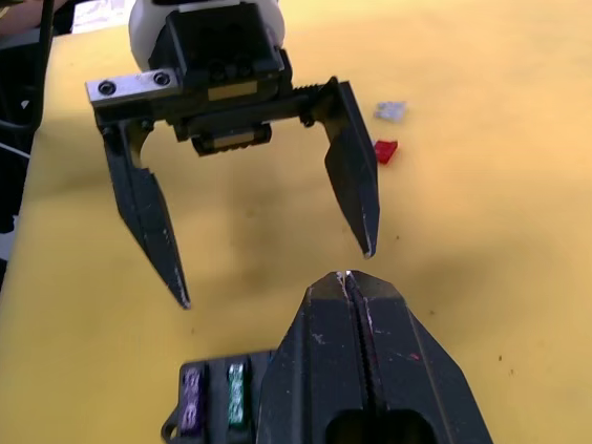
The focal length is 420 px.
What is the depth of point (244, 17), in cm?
15.1
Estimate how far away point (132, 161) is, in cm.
14.8
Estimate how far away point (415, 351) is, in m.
0.07
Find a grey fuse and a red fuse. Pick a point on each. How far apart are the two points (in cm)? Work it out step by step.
Grey fuse: at (392, 110), depth ≈ 27.2 cm
Red fuse: at (385, 151), depth ≈ 24.2 cm
Gap in the image plane ≈ 3.5 cm
Depth gap = 27.2 − 24.2 = 3.0 cm
Distance = √(gap in the image plane² + depth gap²) = √(3.5² + 3.0²) = 4.6 cm
